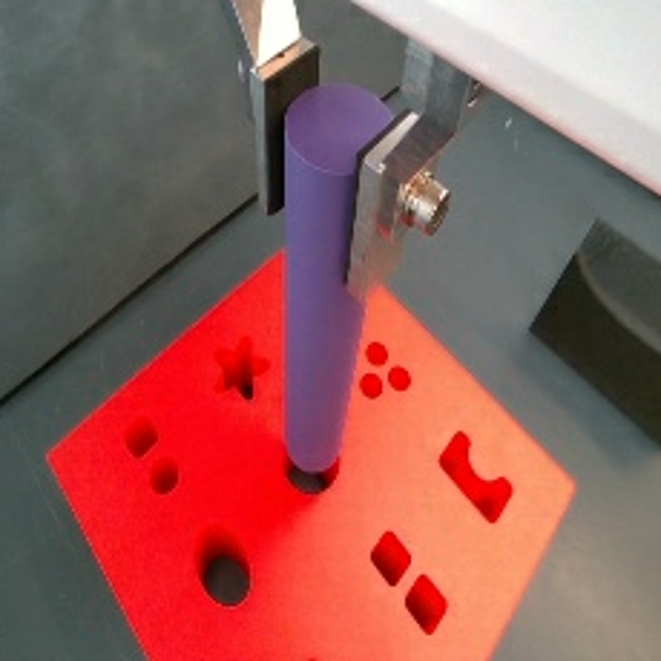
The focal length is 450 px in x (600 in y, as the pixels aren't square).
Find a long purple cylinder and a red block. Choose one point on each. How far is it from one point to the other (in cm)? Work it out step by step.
Long purple cylinder: at (326, 130), depth: about 13.3 cm
Red block: at (438, 512), depth: about 26.2 cm
Gap in the image plane: about 14.7 cm
Depth gap = 26.2 - 13.3 = 12.9 cm
Distance = sqrt(gap in the image plane^2 + depth gap^2) = sqrt(14.7^2 + 12.9^2) = 19.6 cm
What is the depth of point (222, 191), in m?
0.419
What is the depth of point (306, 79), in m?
0.143
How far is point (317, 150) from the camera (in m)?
0.129
